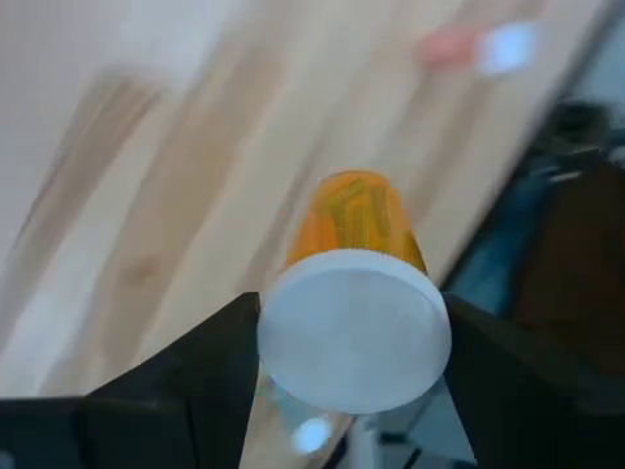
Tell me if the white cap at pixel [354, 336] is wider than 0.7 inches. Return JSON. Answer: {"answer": true}
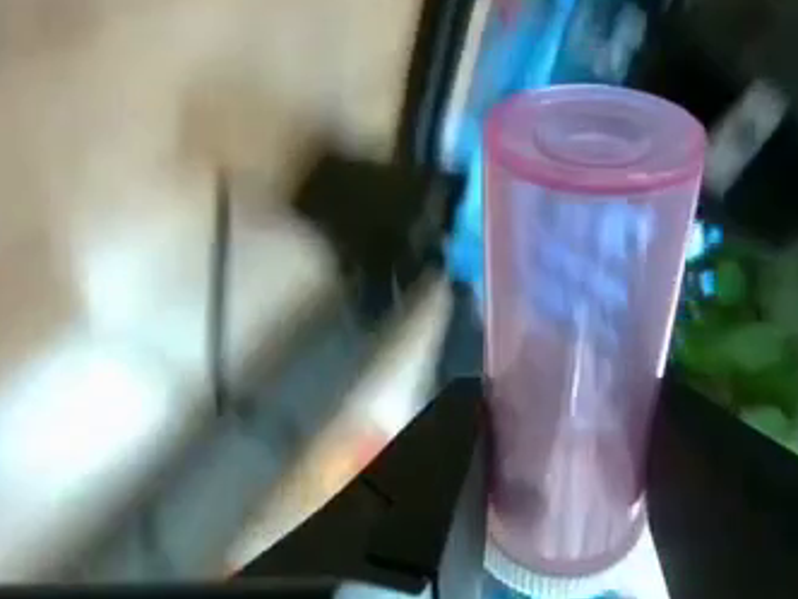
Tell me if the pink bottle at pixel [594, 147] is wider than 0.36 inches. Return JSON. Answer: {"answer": true}
